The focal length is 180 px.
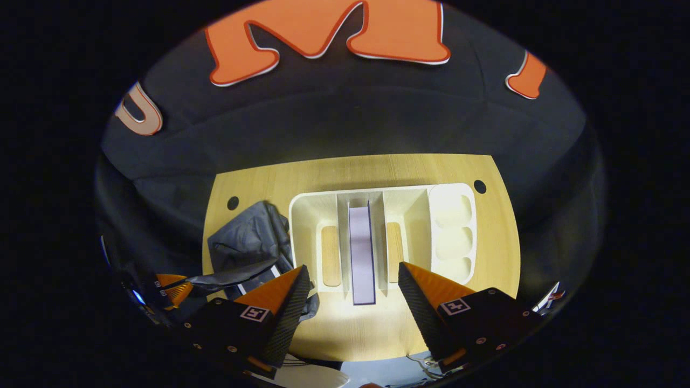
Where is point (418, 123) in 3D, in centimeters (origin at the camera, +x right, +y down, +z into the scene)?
(16.5, -19.5, 34.3)

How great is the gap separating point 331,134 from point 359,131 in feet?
0.22

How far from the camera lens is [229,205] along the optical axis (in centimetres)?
52.6

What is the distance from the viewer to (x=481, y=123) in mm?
301

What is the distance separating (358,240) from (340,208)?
12.0cm

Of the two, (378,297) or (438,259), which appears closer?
(438,259)

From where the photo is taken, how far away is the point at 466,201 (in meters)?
0.28

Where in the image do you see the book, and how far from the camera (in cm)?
(361, 248), 20.7 cm

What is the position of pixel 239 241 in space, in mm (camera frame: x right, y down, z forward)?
(-314, 144, 424)

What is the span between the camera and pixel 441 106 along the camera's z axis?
10.61 inches

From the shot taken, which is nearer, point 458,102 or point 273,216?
point 458,102

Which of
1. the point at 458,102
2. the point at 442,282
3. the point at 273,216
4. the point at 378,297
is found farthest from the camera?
the point at 273,216

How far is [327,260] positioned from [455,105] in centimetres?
51.5

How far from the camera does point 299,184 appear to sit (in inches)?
20.93

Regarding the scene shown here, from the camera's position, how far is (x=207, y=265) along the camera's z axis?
433 millimetres

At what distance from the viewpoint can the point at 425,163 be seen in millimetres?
523

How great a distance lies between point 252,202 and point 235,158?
179 mm

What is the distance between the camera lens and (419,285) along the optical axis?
0.10 meters
